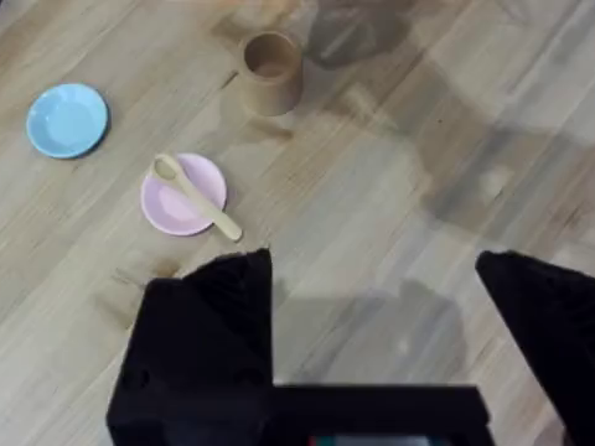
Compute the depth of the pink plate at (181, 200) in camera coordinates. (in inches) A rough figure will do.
16
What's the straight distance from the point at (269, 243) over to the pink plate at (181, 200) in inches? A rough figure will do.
4
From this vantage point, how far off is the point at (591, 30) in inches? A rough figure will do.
19
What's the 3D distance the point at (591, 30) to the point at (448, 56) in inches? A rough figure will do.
6
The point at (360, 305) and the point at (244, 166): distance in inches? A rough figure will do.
7
